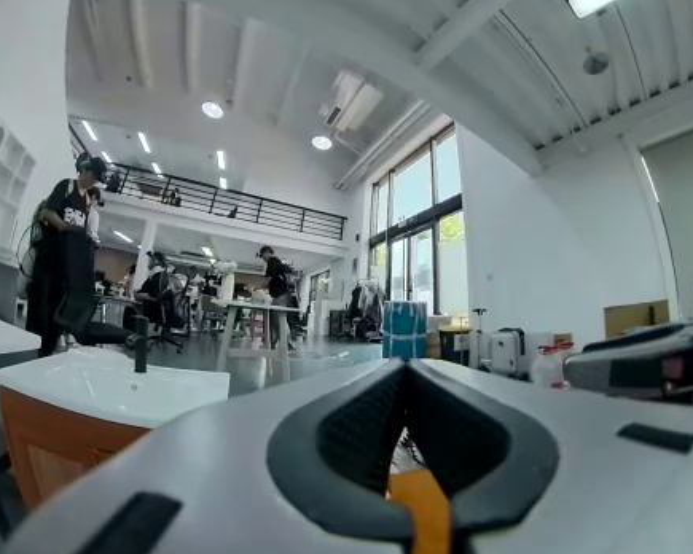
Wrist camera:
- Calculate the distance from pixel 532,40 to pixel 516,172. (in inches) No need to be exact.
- About 74 inches apart.
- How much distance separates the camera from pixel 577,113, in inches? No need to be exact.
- 54 inches.
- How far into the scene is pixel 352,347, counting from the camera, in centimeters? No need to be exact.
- The camera is 509 centimeters from pixel 352,347.
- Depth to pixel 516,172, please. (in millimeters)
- Approximately 2479 millimeters.
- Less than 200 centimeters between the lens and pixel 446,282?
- No
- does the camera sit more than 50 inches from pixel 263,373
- Yes
